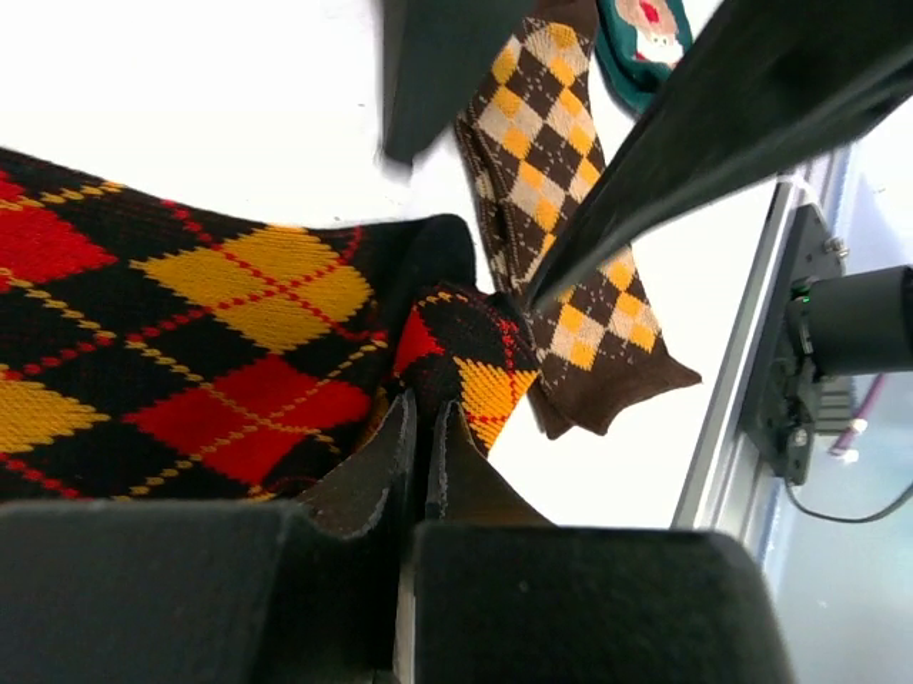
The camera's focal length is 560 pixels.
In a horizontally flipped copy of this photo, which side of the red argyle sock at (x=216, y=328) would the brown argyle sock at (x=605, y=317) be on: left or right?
left
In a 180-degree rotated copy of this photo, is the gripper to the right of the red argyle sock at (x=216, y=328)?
no
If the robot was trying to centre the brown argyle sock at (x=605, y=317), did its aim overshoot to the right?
no
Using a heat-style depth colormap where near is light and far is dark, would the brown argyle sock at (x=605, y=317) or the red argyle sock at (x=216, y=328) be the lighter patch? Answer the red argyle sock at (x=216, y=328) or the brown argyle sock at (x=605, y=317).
the red argyle sock
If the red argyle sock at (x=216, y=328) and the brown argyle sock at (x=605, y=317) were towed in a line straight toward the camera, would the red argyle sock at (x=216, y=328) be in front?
yes
